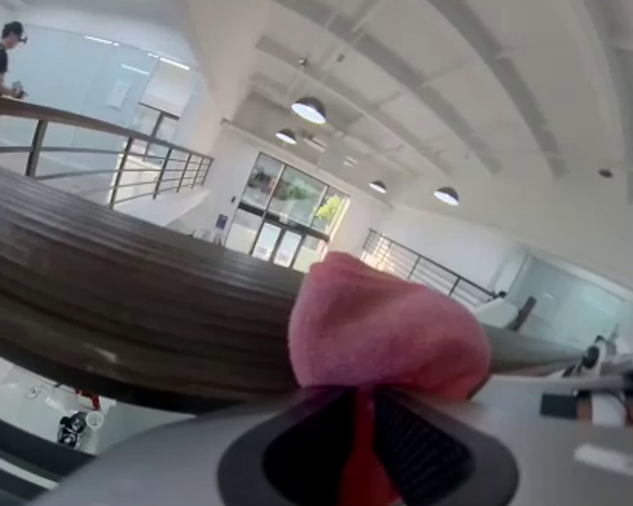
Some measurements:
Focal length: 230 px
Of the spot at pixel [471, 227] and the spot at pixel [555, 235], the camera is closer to the spot at pixel [555, 235].
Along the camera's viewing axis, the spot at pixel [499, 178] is 4.24 m out.
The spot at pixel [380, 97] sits 4.07 m from the camera.
